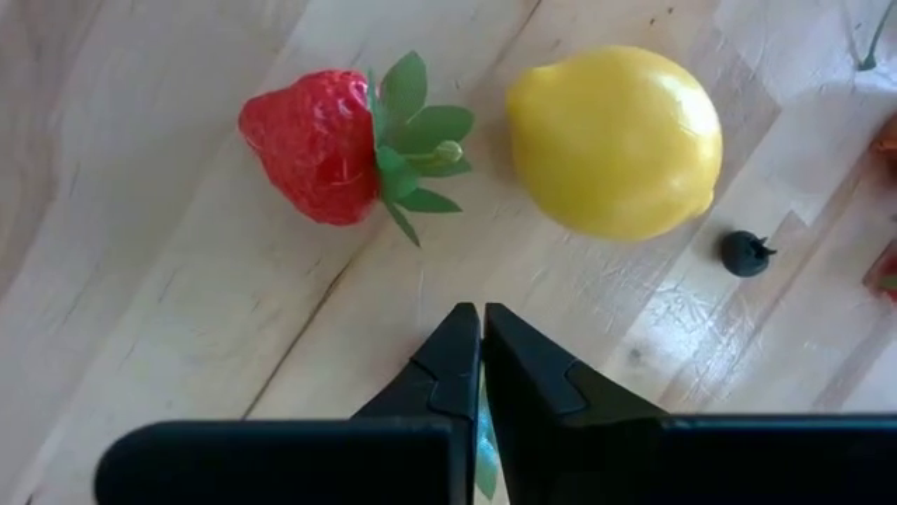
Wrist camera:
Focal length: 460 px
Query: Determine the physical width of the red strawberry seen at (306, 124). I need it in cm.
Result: 2.4cm
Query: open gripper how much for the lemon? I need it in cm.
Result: 4.5cm
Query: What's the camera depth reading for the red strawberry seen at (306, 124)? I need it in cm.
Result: 8.8cm
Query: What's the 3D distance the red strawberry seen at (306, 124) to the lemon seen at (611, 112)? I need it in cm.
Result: 6.1cm
